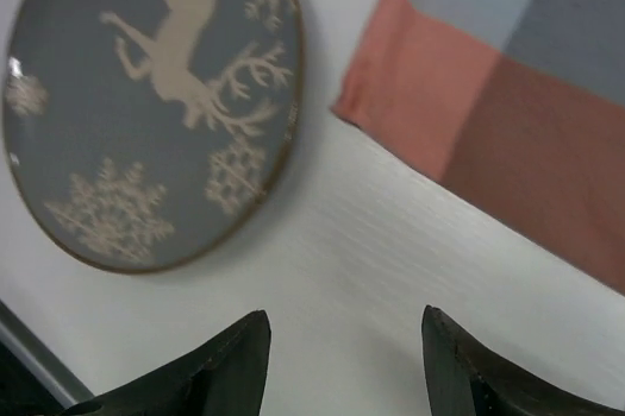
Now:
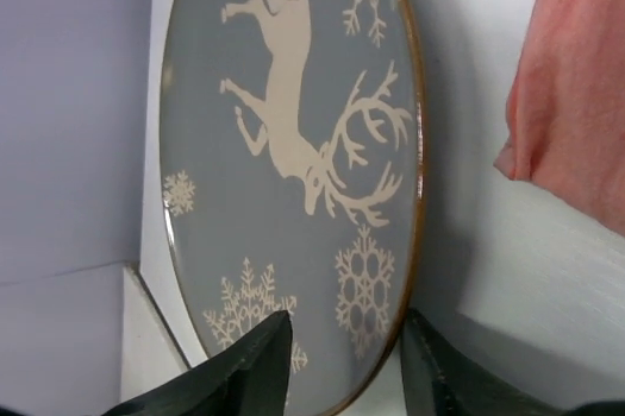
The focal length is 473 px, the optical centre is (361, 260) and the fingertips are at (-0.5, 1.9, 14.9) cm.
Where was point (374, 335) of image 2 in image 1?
[242, 200]
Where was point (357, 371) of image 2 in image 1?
[226, 222]
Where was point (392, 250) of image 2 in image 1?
[264, 149]
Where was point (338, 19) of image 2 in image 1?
[241, 7]
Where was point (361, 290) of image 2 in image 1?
[232, 175]
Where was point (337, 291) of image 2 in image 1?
[208, 178]
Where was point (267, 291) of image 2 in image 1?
[131, 185]
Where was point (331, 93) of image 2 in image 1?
[224, 49]
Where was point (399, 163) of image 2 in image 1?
[278, 99]
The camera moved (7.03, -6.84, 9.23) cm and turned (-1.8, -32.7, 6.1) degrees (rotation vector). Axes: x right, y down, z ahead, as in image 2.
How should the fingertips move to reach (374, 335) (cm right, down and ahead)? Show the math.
Match in image 1: (242, 200)
Lens distortion: small
With the camera's turn undone = (242, 200) rotated by (1.8, 32.7, -6.1) degrees = (513, 181)
Shift in y = 181 − 335 = -154 px
Pixels from centre = 181 − 260 = -79 px
Depth = (focal length × move down − pixels from centre × move ahead) ÷ shift = (473 × (-6.84) − (-79) × 9.23) ÷ (-154) = (-3235.32 − (-729.17)) ÷ (-154) = -2506.15 ÷ (-154) = 16.3 cm
Right of the camera = (x − centre x) × depth ÷ focal length = (374 − 361) × 16.3 ÷ 473 = 0.4 cm
Down from the camera = (y − centre y) × depth ÷ focal length = (335 − 260) × 16.3 ÷ 473 = 2.6 cm
Offset = (right, down, depth) − fingertips = (0.4, 2.6, 16.3) − (-0.5, 1.9, 14.9) = (0.9, 0.7, 1.4) cm
Would closing now pinch that exact spot? maybe
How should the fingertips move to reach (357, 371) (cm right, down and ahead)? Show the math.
Match in image 1: (226, 222)
Lens distortion: small
With the camera's turn undone = (226, 222) rotated by (1.8, 32.7, -6.1) degrees = (499, 206)
Shift in y = 206 − 371 = -165 px
Pixels from centre = 206 − 260 = -54 px
Depth = (focal length × move down − pixels from centre × move ahead) ÷ shift = (473 × (-6.84) − (-54) × 9.23) ÷ (-165) = (-3235.32 − (-498.42)) ÷ (-165) = -2736.9 ÷ (-165) = 16.6 cm
Right of the camera = (x − centre x) × depth ÷ focal length = (357 − 361) × 16.6 ÷ 473 = -0.1 cm
Down from the camera = (y − centre y) × depth ÷ focal length = (371 − 260) × 16.6 ÷ 473 = 3.9 cm
Offset = (right, down, depth) − fingertips = (-0.1, 3.9, 16.6) − (-0.5, 1.9, 14.9) = (0.4, 2.0, 1.7) cm
Would closing now pinch that exact spot? no
